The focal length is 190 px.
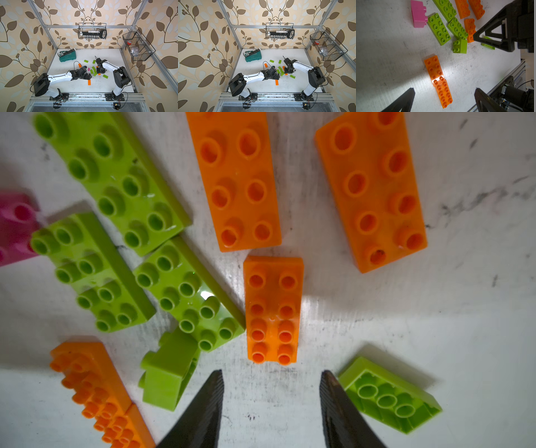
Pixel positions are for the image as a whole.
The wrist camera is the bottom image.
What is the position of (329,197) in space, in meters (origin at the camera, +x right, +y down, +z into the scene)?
(0.030, -0.038, 0.098)

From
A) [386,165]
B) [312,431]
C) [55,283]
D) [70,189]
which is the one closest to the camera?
[386,165]

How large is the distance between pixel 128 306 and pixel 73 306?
0.051m

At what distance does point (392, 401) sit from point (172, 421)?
0.598 feet

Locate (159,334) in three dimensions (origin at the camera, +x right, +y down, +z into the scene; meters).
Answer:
(-0.081, 0.039, 0.133)

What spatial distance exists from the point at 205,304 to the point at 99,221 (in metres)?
0.070

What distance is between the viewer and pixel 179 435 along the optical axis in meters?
0.063

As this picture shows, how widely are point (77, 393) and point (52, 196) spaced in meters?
0.133

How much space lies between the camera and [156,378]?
4.02 inches

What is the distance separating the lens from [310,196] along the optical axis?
9.8cm

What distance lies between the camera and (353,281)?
11.4 cm

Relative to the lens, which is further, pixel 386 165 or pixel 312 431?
pixel 312 431

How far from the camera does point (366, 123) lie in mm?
76

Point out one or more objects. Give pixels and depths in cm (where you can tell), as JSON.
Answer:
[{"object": "small pink plastic brick", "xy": [14, 228]}, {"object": "lime green studded plastic brick", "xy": [92, 275], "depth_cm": 10.1}]

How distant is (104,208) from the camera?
0.089 metres

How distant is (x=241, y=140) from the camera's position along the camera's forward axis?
7.8 cm

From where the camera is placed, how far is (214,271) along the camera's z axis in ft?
0.379
